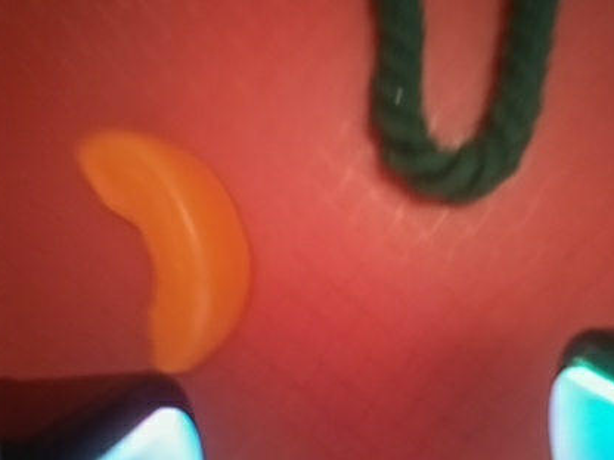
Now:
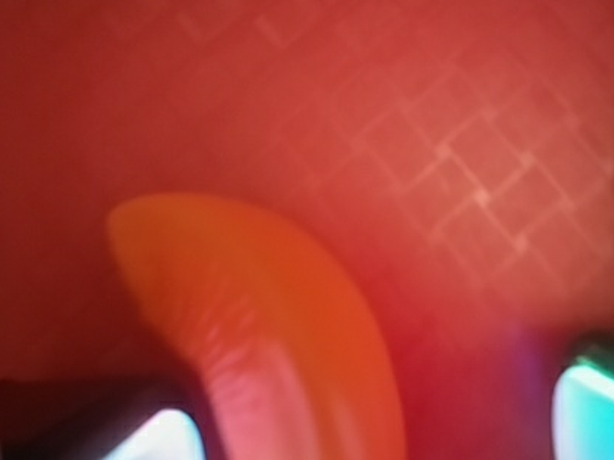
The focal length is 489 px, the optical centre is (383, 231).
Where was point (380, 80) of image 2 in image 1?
[206, 55]
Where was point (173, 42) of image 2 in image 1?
[89, 55]
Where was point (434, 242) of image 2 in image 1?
[251, 137]
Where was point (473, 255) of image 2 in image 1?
[273, 140]
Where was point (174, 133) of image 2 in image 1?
[98, 104]
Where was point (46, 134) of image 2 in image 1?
[26, 119]
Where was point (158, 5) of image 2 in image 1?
[77, 36]
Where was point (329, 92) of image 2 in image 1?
[180, 66]
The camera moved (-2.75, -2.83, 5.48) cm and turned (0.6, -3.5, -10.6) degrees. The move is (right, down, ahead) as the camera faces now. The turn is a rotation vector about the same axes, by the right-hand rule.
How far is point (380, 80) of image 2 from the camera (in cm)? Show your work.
Match in image 1: (206, 55)
Lens distortion: small
With the camera's turn undone = (206, 55) rotated by (-0.6, 3.5, 10.6) degrees = (273, 38)
Parallax in x = 273 - 380 = -107 px
Pixels from centre = 273 - 383 = -110 px
Depth = (focal length * move right - pixels from centre * move ahead) / parallax = (489 * (-2.75) - (-110) * 5.48) / (-107) = (-1344.75 - (-602.8)) / (-107) = -741.95 / (-107) = 6.9 cm
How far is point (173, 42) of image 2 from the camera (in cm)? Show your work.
Match in image 1: (89, 55)
Lens distortion: too large to triangulate
Depth ~ 6.7 cm
